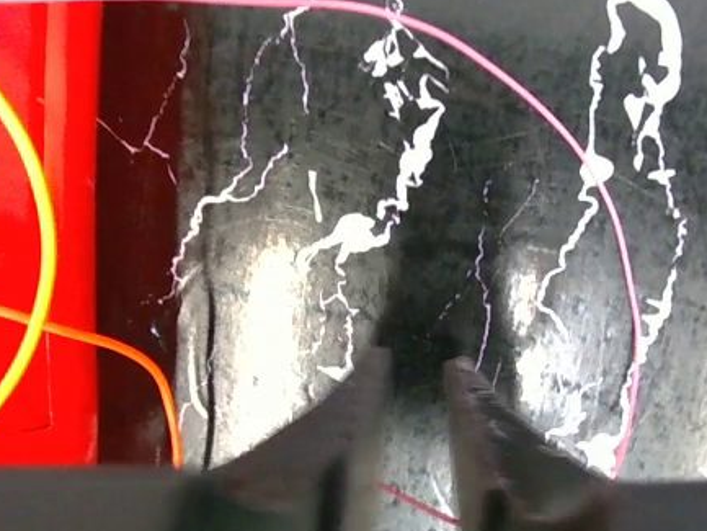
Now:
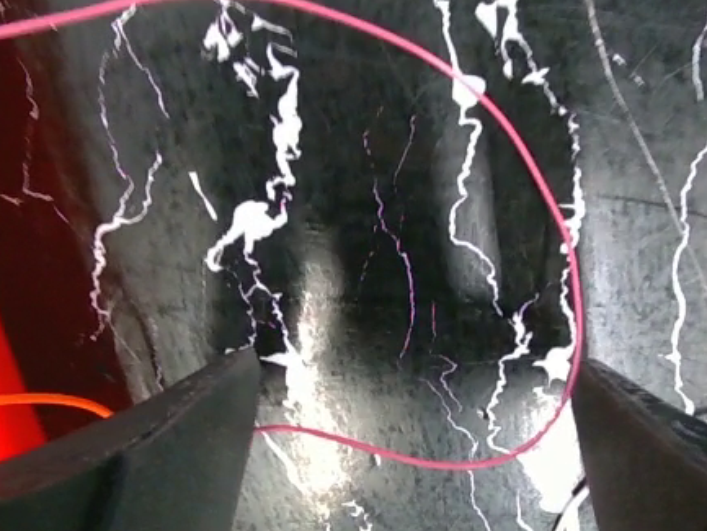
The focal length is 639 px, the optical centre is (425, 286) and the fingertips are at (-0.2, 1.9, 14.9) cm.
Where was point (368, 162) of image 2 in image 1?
[482, 209]
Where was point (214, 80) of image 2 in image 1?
[362, 93]
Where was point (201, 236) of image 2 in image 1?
[300, 233]
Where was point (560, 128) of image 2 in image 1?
[670, 229]
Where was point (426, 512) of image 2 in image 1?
out of view
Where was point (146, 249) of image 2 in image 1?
[242, 230]
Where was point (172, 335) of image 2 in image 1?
[239, 321]
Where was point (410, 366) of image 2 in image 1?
[459, 414]
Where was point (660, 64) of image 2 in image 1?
out of view
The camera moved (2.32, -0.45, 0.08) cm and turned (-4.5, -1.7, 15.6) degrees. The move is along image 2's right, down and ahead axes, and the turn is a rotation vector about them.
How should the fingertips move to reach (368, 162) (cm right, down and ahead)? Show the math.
Match in image 1: (482, 209)
Lens distortion: small
Without the rotation = (482, 209) rotated by (4.5, 1.7, -15.6) degrees = (472, 142)
Disparity in x = 472 - 368 = 104 px
Pixels from centre = 472 - 425 = 47 px
Depth = (focal length * move right - pixels from centre * move ahead) / disparity = (639 * 2.32 - 47 * 0.08) / 104 = (1482.48 - 3.76) / 104 = 1478.72 / 104 = 14.2 cm
Right of the camera = (x - centre x) * depth / focal length = (368 - 425) * 14.2 / 639 = -1.3 cm
Down from the camera = (y - centre y) * depth / focal length = (162 - 286) * 14.2 / 639 = -2.8 cm
From the fingertips = (right, down, depth) - fingertips = (-1.3, -2.8, 14.2) - (-0.2, 1.9, 14.9) = (-1.1, -4.7, -0.7) cm
Is that point where the fingertips would close? no
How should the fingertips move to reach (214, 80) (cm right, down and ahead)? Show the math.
Match in image 1: (362, 93)
Lens distortion: small
Without the rotation = (362, 93) rotated by (4.5, 1.7, -15.6) degrees = (322, 61)
Disparity in x = 322 - 214 = 108 px
Pixels from centre = 322 - 425 = -103 px
Depth = (focal length * move right - pixels from centre * move ahead) / disparity = (639 * 2.32 - (-103) * 0.08) / 108 = (1482.48 - (-8.24)) / 108 = 1490.72 / 108 = 13.8 cm
Right of the camera = (x - centre x) * depth / focal length = (214 - 425) * 13.8 / 639 = -4.6 cm
Down from the camera = (y - centre y) * depth / focal length = (80 - 286) * 13.8 / 639 = -4.4 cm
From the fingertips = (right, down, depth) - fingertips = (-4.6, -4.4, 13.8) - (-0.2, 1.9, 14.9) = (-4.4, -6.3, -1.1) cm
Is that point where the fingertips would close? no
